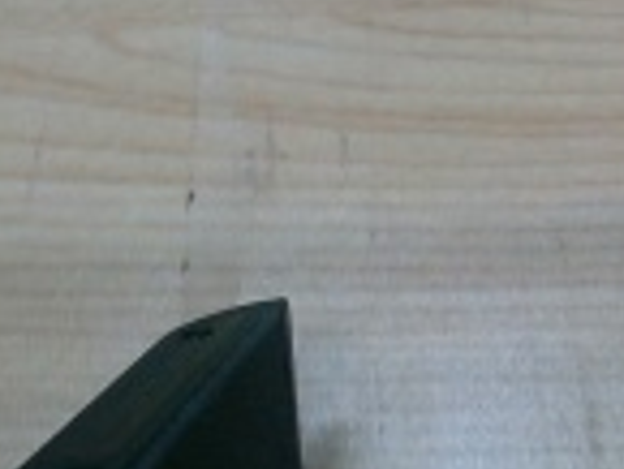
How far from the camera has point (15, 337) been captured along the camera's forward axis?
0.404 ft

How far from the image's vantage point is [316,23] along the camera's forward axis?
14.3cm

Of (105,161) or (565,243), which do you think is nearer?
(565,243)

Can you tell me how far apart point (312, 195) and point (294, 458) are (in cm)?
3.9

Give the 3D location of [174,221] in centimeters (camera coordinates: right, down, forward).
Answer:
(-1.7, -0.1, 12.8)

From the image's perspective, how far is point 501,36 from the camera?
135 millimetres

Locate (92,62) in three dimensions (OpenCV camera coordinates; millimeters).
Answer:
(-29, -24, 147)

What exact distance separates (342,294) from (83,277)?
0.107 ft

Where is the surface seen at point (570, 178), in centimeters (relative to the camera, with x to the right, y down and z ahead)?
(3.3, -0.8, 11.9)

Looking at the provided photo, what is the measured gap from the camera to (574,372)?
104 millimetres

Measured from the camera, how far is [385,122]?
0.428ft

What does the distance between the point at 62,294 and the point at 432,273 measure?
0.149 ft

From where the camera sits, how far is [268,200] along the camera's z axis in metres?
0.127

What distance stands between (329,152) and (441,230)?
20 mm

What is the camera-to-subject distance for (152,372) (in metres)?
0.083

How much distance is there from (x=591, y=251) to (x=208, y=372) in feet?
0.176

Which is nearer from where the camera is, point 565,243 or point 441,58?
point 565,243

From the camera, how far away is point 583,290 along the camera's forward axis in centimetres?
11.0

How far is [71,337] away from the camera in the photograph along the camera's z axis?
12.2 cm

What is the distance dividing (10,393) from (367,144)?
53 millimetres
